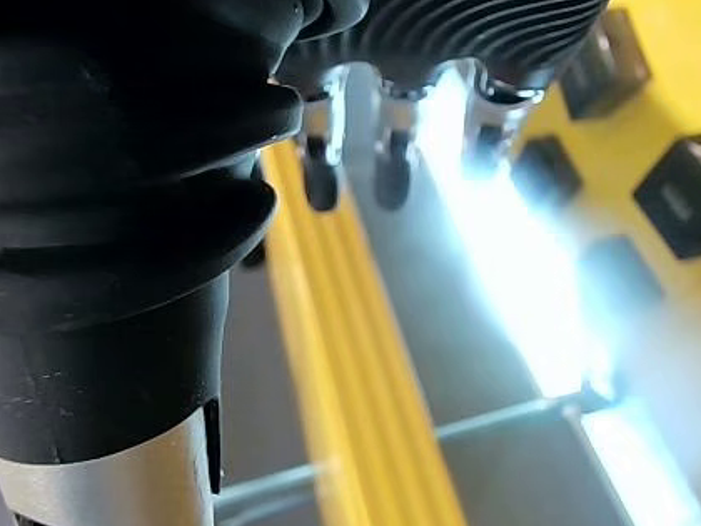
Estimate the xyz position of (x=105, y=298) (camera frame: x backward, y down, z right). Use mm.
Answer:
(-59, 4, -29)

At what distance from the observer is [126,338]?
0.221 feet

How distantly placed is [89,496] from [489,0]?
0.10 meters

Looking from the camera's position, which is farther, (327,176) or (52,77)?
(327,176)

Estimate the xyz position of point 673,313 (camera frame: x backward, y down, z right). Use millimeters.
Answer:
(-659, 63, 406)

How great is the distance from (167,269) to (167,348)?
16mm

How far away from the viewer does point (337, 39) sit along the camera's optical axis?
10.3 centimetres

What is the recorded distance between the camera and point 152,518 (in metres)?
0.09

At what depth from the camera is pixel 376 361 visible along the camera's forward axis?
34.9 centimetres

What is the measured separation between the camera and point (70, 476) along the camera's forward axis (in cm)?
7.6

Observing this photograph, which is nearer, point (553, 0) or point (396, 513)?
point (553, 0)

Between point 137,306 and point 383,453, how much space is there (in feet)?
0.93

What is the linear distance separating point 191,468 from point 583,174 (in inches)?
30.05

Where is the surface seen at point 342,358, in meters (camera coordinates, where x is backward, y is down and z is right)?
(-0.340, 0.064, -0.005)

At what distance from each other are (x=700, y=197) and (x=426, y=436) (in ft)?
1.53

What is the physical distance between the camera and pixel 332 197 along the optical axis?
0.19 meters

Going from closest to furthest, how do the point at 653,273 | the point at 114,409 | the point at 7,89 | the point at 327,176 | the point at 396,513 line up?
1. the point at 7,89
2. the point at 114,409
3. the point at 327,176
4. the point at 396,513
5. the point at 653,273

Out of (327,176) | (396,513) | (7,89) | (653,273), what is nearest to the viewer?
(7,89)

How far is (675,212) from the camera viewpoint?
2.044ft

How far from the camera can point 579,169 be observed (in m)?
0.74

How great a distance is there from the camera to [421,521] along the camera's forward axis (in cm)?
30.4

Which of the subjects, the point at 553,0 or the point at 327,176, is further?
the point at 327,176

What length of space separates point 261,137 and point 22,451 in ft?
0.19
